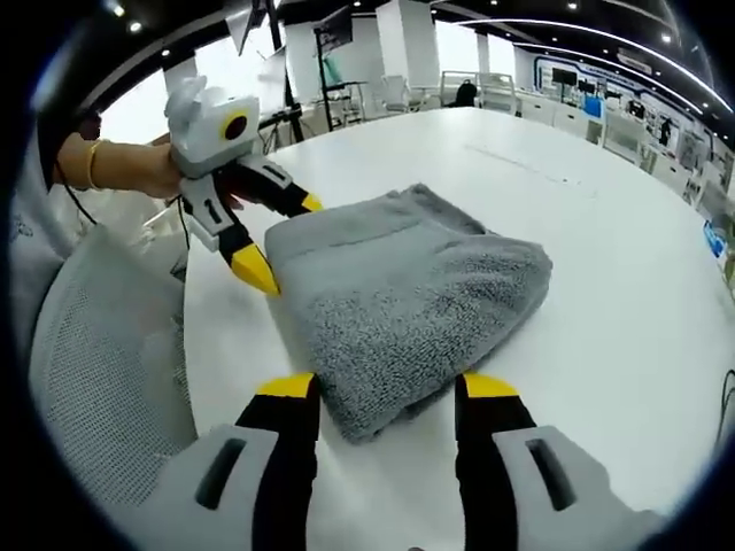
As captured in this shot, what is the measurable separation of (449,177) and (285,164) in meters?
0.394

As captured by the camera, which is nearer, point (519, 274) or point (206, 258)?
point (519, 274)

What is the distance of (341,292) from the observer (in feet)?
0.497

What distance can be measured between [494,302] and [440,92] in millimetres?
3159

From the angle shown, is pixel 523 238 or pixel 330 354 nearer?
pixel 330 354

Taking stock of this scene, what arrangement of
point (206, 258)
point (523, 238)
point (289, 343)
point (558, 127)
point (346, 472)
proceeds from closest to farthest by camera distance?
point (346, 472)
point (289, 343)
point (523, 238)
point (206, 258)
point (558, 127)

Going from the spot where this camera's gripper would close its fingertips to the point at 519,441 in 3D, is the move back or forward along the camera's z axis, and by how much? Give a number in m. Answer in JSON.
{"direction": "back", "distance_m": 0.080}

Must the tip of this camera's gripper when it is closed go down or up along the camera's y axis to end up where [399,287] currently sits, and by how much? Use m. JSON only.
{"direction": "up", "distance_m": 0.043}

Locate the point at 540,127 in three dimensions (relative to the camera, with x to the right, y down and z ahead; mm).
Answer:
(594, -517, 640)

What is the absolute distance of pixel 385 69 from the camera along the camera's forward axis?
137.30 inches

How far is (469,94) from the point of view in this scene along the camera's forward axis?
2067 mm

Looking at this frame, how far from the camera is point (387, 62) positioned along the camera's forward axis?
131.28 inches

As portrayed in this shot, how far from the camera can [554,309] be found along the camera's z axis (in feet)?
0.540

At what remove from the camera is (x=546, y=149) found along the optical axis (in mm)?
451

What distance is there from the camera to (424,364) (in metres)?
0.107

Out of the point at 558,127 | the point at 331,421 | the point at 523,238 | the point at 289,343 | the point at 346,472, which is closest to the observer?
the point at 346,472

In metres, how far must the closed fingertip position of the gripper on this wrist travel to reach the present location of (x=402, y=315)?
0.030

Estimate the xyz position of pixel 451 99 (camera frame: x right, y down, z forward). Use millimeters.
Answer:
(872, -2035, 2327)

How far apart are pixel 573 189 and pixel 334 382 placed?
0.445 metres

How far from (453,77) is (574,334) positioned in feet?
10.574

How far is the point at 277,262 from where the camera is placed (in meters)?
0.181

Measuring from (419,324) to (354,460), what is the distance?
9.6 centimetres

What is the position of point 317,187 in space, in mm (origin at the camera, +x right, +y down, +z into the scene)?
(-103, -133, 380)

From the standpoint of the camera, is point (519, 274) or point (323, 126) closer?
point (519, 274)

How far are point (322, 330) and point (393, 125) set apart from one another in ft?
2.396

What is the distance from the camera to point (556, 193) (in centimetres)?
29.4

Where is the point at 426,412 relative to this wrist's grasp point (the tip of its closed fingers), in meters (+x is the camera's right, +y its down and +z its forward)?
(0.018, 0.036, 0.003)
